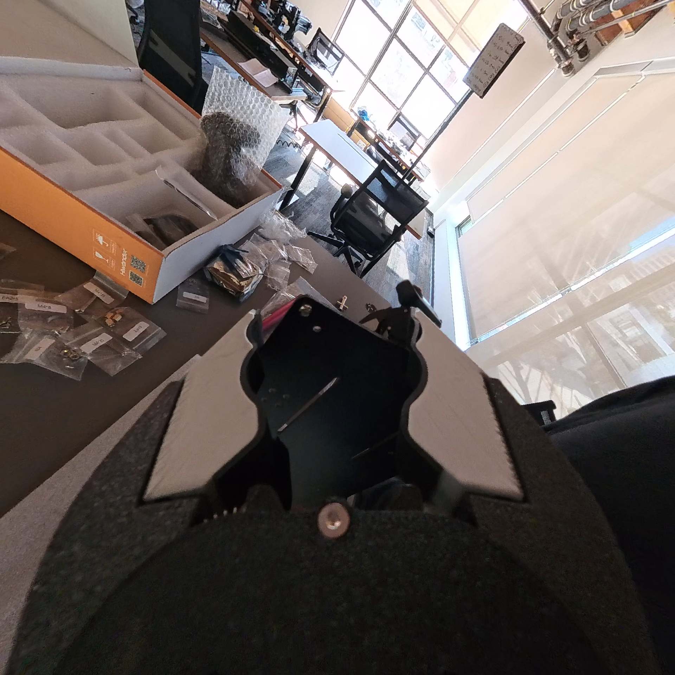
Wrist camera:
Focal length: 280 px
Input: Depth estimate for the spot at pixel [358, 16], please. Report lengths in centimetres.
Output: It's 455.1 cm away.
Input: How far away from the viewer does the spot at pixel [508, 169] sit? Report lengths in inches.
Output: Estimated at 168.1 in.
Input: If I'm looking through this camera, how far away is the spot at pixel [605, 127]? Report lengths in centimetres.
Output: Estimated at 286.0 cm.
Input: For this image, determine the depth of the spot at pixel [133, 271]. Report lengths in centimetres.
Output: The spot at pixel [133, 271] sits about 32.7 cm away.
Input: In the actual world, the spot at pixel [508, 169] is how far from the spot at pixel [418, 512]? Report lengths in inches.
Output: My estimate is 219.0 in.
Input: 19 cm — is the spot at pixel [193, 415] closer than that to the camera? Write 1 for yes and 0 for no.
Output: 1
